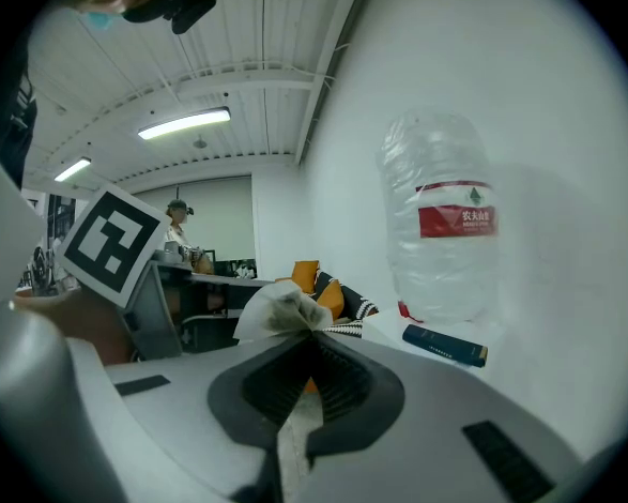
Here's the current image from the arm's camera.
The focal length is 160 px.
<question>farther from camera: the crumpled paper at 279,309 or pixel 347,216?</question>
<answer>pixel 347,216</answer>
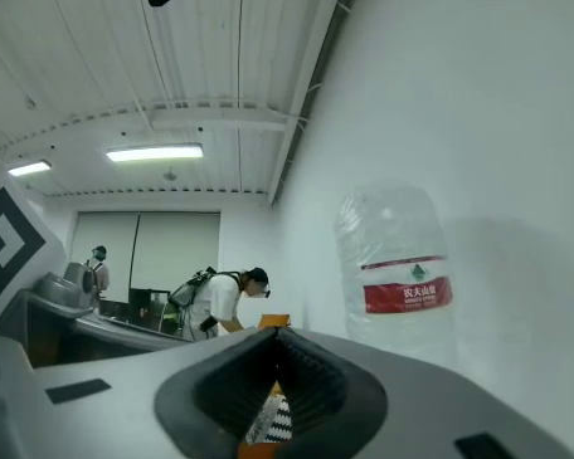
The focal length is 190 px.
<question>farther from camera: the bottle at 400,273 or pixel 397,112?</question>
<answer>pixel 397,112</answer>
